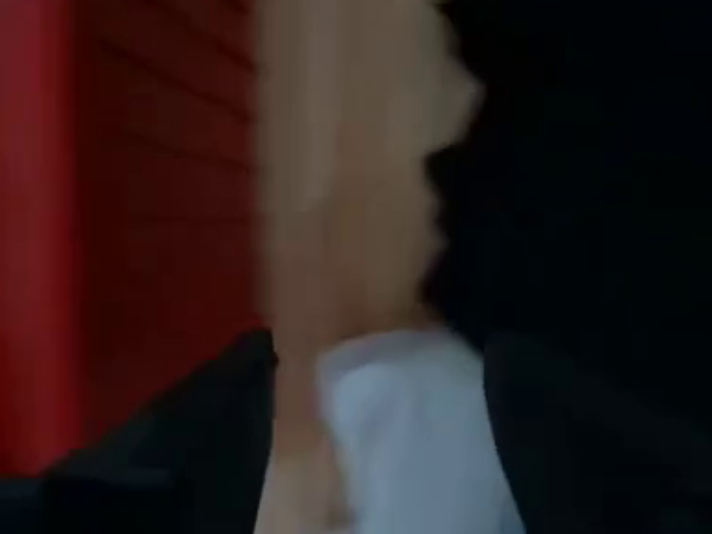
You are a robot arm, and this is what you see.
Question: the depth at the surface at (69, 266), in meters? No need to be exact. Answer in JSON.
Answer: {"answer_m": 0.19}

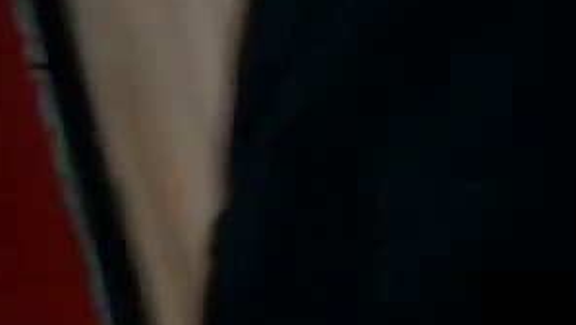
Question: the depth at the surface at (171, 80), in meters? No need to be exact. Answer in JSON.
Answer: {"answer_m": 0.39}

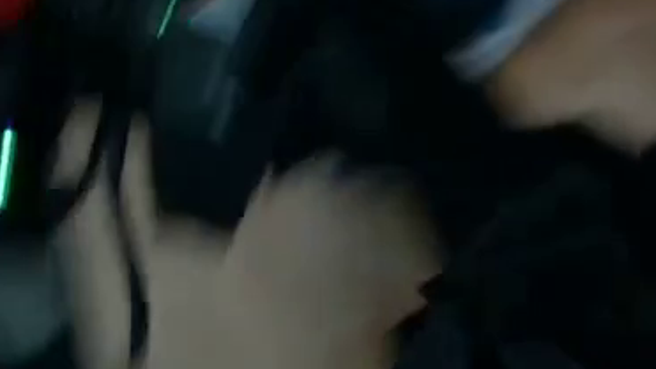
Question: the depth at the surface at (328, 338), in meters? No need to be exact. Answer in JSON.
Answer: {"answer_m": 0.37}

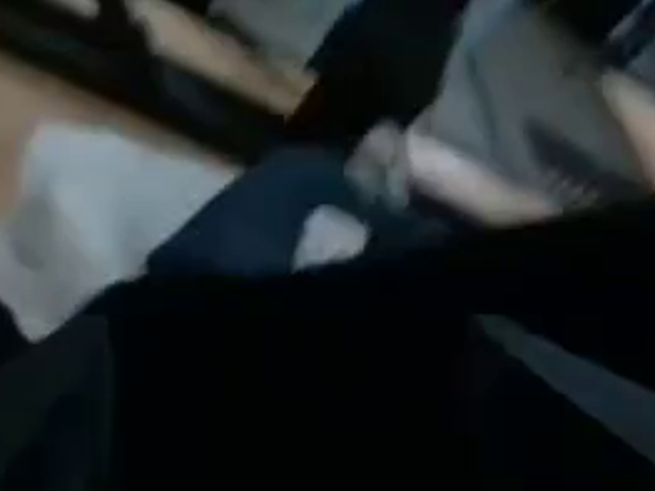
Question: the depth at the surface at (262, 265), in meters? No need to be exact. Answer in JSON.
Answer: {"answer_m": 0.39}

